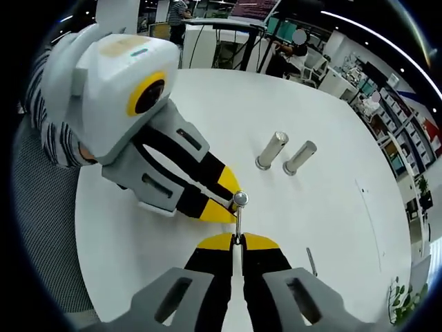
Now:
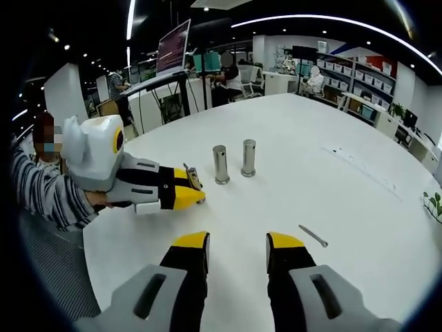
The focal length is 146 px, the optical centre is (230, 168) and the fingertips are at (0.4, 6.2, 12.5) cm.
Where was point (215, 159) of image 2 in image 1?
[271, 143]
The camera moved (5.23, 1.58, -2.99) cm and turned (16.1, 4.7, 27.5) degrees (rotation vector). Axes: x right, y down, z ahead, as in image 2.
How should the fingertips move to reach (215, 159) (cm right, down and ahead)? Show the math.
In image 1: (271, 143)
Lens distortion: small
Corrected for the turn = (271, 143) rotated by (-16.1, -4.7, -27.5) degrees = (252, 170)
Shift in x = 252 - 215 = 37 px
Pixels from centre = 252 - 230 = 22 px
Depth = (focal length * move right - pixels from centre * move ahead) / shift = (146 * 5.23 - 22 * (-2.99)) / 37 = (763.58 - (-65.78)) / 37 = 829.36 / 37 = 22.4 cm
Right of the camera = (x - centre x) * depth / focal length = (215 - 230) * 22.4 / 146 = -2.3 cm
Down from the camera = (y - centre y) * depth / focal length = (159 - 168) * 22.4 / 146 = -1.4 cm
From the fingertips = (right, down, depth) - fingertips = (-2.3, -1.4, 22.4) - (0.4, 6.2, 12.5) = (-2.7, -7.6, 9.9) cm
Between the fingers? no
